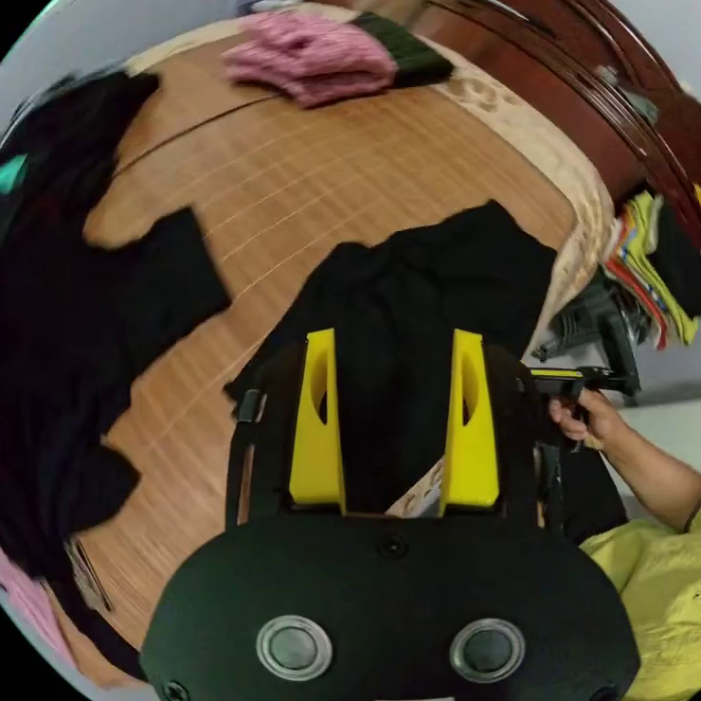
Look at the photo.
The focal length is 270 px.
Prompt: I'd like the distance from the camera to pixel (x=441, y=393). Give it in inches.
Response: ~12.8 inches.

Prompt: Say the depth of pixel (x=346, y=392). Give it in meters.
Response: ~0.308 meters.

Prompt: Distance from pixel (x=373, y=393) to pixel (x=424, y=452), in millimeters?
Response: ~99 millimeters.

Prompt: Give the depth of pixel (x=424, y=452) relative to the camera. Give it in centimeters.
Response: ~31.0 centimeters.

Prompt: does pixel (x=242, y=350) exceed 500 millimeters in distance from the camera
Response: No.

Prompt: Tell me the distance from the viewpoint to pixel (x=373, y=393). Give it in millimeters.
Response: ~313 millimeters.

